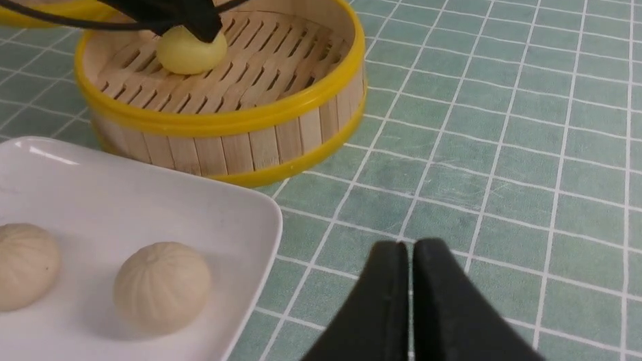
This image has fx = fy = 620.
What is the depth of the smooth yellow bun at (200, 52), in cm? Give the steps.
Actual span ≈ 5.5 cm
Edge pixels: (157, 48), (225, 55)
Apparent span = √((225 − 157)² + (55 − 48)²) = 68 px
Depth = focal length × actual span ÷ apparent span = 620 × 5.5 ÷ 68 = 50.1 cm
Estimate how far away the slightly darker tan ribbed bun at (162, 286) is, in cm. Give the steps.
Actual span ≈ 5.2 cm
Edge pixels: (133, 254), (194, 321)
Apparent span = √((194 − 133)² + (321 − 254)²) = 91 px
Depth = focal length × actual span ÷ apparent span = 620 × 5.2 ÷ 91 = 35.4 cm
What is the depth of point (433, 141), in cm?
50.7
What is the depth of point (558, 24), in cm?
65.9
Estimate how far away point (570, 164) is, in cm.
48.5
